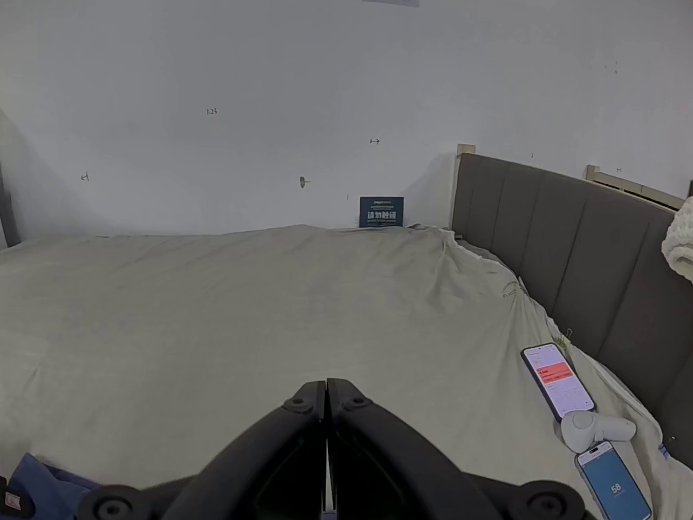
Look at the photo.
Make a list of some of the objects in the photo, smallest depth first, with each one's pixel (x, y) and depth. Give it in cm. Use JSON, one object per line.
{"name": "smartphone with pink screen", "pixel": [563, 391], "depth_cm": 36.7}
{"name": "dark blue sign", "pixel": [382, 211], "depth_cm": 120.3}

